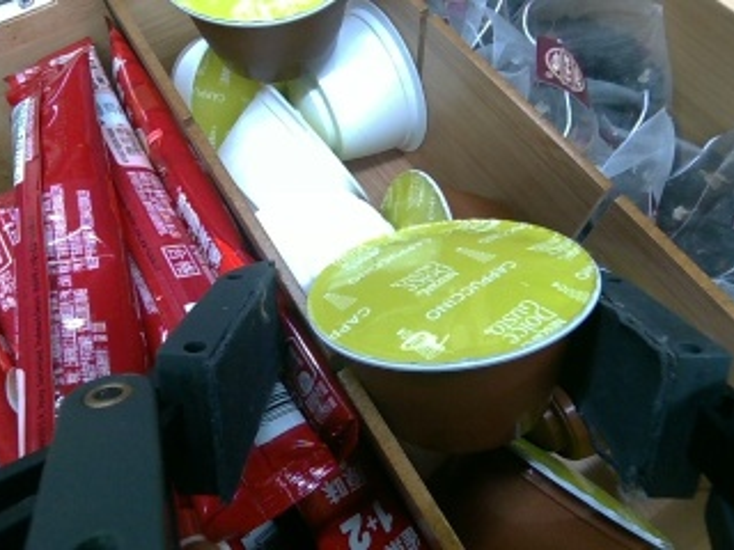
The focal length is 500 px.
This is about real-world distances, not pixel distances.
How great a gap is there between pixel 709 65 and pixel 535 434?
0.383 ft

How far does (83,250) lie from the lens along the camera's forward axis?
0.102 meters

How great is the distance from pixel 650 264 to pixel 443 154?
74mm

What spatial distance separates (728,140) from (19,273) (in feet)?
0.564

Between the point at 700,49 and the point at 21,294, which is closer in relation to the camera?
the point at 21,294

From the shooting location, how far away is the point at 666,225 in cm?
13.7

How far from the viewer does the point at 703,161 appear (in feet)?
0.441

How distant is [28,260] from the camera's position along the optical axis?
99 millimetres

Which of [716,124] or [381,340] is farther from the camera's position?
[716,124]

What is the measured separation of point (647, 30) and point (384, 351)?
133mm

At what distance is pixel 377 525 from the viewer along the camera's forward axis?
10.9 cm

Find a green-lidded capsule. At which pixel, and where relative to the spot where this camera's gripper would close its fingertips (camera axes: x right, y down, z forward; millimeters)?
[453,305], offset (2, -3, -34)

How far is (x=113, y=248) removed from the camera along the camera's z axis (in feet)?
0.345

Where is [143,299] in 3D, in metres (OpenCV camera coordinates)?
(-0.048, 0.005, 0.109)

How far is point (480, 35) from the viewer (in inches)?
5.69

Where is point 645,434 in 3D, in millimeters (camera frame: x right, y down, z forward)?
(40, 23, 69)

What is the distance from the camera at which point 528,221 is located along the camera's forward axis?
0.449 ft
